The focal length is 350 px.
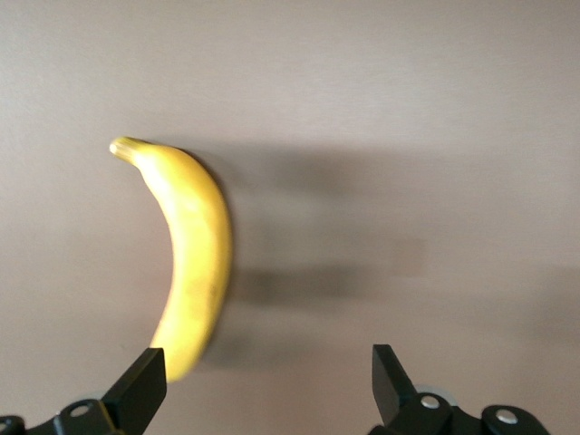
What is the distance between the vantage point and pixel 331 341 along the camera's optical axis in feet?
0.91

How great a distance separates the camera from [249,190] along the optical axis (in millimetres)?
256

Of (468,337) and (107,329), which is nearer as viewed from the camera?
(468,337)

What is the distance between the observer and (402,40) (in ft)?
0.72

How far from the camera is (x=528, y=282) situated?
0.25m

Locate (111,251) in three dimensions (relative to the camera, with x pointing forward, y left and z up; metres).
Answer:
(0.282, 0.147, -0.024)

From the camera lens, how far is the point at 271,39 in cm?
23.0

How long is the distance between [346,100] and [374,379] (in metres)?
0.17

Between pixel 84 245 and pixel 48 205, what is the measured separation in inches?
1.65

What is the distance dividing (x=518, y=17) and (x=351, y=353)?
0.832 feet

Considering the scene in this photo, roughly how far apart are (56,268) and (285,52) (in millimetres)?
253

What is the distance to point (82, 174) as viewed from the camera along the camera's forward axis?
0.27 m

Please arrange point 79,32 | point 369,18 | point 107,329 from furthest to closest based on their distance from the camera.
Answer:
point 107,329
point 79,32
point 369,18

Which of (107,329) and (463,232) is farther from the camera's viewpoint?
(107,329)

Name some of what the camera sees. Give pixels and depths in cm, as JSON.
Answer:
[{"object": "banana", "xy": [195, 253], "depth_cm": 23.4}]

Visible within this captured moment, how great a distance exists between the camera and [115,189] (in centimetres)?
26.9

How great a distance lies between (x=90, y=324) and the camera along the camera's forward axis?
0.990 ft

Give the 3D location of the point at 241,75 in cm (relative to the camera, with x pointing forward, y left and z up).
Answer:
(23.7, 3.5, 9.9)
